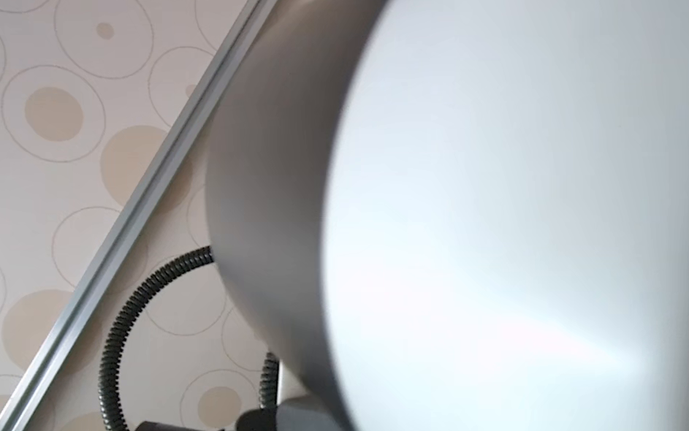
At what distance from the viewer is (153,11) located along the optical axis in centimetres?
68.6

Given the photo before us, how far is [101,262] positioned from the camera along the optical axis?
2.119ft

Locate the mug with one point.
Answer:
[616,303]

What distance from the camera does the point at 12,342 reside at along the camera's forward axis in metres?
0.641

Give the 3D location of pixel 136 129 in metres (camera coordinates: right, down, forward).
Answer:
(-0.257, -0.096, 0.679)

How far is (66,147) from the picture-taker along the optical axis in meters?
0.659

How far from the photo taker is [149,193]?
26.09 inches

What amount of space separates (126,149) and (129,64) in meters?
0.097

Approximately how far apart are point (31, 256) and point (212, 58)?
0.321 m

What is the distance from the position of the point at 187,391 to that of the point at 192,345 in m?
0.061

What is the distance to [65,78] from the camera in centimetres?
65.9

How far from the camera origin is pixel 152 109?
2.243ft

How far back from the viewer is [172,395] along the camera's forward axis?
26.93 inches

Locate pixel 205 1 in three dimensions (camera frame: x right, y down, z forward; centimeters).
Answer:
(-17.2, -25.3, 70.2)

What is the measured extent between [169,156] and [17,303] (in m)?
0.246
